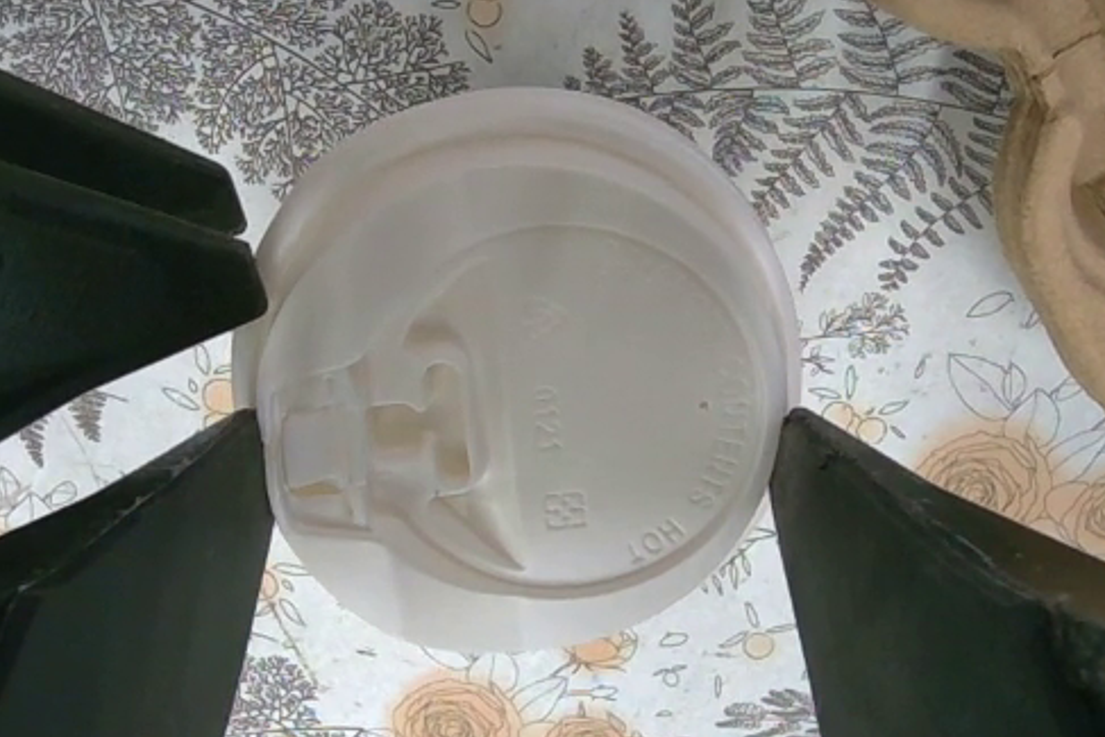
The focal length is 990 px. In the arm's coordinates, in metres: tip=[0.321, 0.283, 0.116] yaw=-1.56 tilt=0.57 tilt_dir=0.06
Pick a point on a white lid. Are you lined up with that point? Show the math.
White lid: pixel (513, 361)
Going straight down, the gripper lands at: (521, 426)
Offset right in the image ≈ -0.001 m
Offset up in the image ≈ 0.013 m
Image right, in the arm's axes = (cos(yaw), sin(yaw)) = (cos(-1.56), sin(-1.56)) = (0.011, -1.000)
Image up, in the arm's axes = (-sin(yaw), cos(yaw)) = (1.000, 0.011)
Move = offset right * image right + offset up * image up = -0.001 * (0.011, -1.000) + 0.013 * (1.000, 0.011) = (0.013, 0.001) m
Target = tip + move = (0.321, 0.283) + (0.013, 0.001) = (0.334, 0.284) m
Distance to move = sqrt(0.013^2 + 0.001^2) = 0.013 m
Lined up (within 0.02 m)? 0.013 < 0.02, so yes
